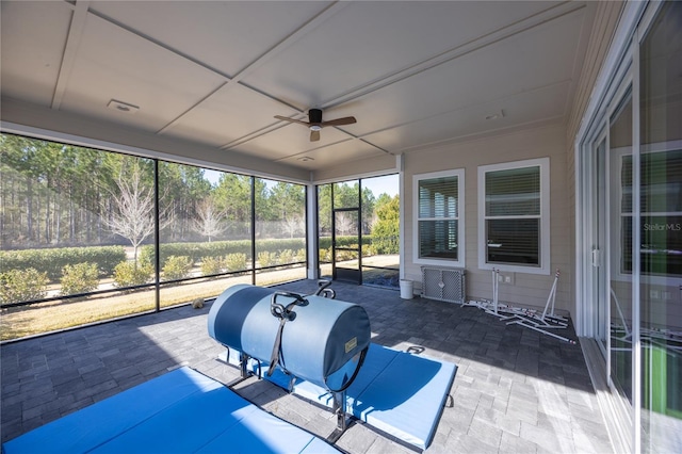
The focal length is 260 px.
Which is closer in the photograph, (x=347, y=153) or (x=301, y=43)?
(x=301, y=43)

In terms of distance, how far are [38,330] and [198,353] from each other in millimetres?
2630

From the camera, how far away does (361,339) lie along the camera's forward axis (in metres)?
2.01

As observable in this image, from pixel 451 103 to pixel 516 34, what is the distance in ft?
4.08

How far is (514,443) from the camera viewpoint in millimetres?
1761

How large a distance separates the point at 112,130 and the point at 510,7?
5.19m

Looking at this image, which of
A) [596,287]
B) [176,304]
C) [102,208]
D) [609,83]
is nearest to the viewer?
[609,83]

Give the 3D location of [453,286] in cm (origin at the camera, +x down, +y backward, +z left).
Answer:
(112, -498, -213)

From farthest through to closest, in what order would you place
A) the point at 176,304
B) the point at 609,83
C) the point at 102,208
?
the point at 176,304, the point at 102,208, the point at 609,83

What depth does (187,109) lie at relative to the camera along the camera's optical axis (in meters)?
3.55

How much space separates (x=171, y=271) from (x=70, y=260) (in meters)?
1.36

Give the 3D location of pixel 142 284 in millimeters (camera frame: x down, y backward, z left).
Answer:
(1000, -4609, 3485)

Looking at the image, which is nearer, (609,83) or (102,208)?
(609,83)

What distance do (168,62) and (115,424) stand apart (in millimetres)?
3084

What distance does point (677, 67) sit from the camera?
1186 mm

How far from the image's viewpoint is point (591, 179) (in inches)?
119

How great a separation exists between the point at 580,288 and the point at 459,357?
1.83 meters

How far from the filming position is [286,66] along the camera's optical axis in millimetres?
2619

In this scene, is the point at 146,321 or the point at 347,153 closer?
the point at 146,321

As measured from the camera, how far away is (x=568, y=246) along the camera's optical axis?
13.3ft

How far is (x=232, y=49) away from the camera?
237 cm

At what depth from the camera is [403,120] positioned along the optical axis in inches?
157

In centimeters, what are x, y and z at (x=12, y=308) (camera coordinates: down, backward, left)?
(109, -350, 438)
